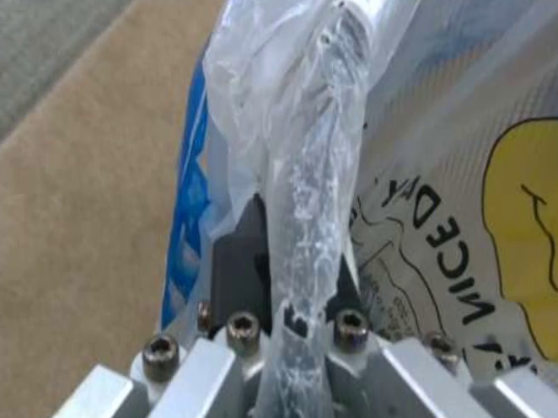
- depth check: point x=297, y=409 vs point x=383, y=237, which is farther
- Point x=383, y=237
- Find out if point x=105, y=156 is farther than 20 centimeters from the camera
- Yes
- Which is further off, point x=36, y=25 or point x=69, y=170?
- Point x=36, y=25
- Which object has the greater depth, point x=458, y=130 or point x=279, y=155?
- Point x=458, y=130
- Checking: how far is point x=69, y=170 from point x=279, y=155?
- 44.2 centimeters
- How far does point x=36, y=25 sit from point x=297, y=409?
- 63.2 centimeters
